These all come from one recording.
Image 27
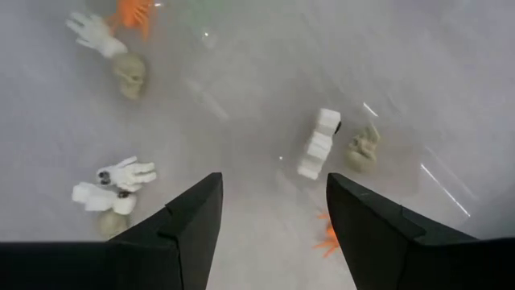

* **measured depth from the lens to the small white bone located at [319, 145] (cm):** 14
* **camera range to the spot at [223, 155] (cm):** 15
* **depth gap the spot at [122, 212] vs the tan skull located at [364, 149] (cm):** 3
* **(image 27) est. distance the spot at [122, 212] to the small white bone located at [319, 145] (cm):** 12
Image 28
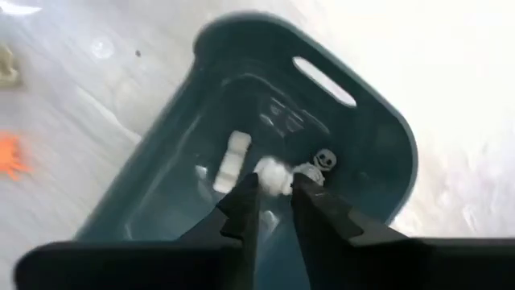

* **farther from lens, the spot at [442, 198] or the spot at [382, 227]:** spot at [442, 198]
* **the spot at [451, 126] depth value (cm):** 17
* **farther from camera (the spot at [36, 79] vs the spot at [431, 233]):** spot at [431, 233]
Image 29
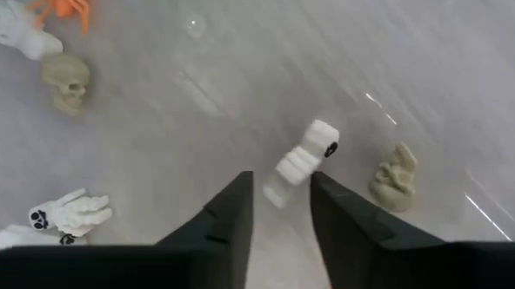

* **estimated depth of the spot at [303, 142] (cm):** 10
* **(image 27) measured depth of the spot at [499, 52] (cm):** 12
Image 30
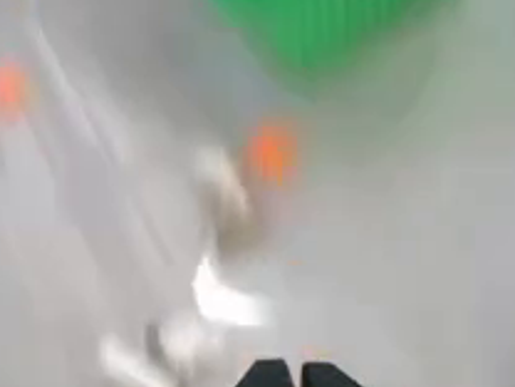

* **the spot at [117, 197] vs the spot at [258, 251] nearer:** spot at [258, 251]
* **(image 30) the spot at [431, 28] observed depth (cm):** 35
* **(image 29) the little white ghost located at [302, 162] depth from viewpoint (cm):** 10
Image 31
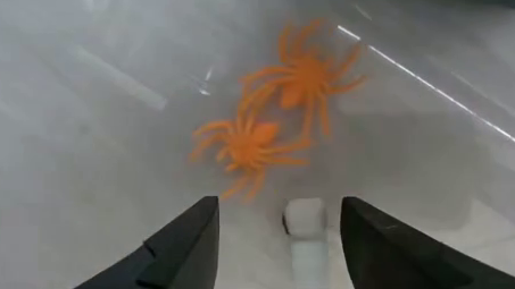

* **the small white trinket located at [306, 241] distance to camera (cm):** 12
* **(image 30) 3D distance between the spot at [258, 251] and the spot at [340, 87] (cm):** 8
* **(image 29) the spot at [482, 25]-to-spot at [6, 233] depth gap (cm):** 3
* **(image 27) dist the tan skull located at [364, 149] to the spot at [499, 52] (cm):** 7
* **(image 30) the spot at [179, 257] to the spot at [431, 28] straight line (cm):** 14
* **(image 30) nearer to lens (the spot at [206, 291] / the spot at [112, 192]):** spot at [206, 291]
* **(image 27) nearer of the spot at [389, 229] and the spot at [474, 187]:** spot at [389, 229]
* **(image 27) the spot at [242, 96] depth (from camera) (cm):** 14
